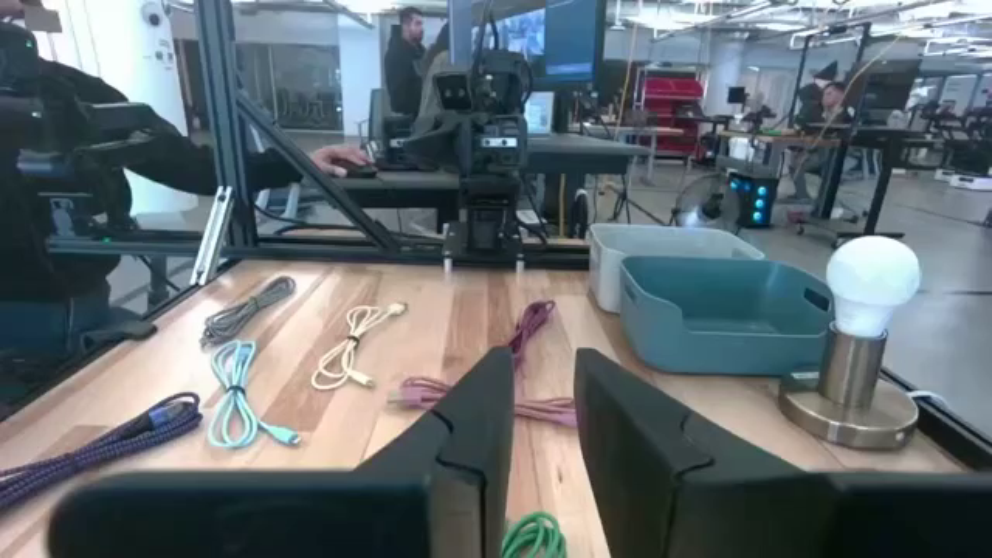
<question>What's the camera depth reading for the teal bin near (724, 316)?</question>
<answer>58.6 centimeters</answer>
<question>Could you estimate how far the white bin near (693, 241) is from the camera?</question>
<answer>70.3 centimeters</answer>
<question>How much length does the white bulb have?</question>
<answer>7.7 centimeters</answer>
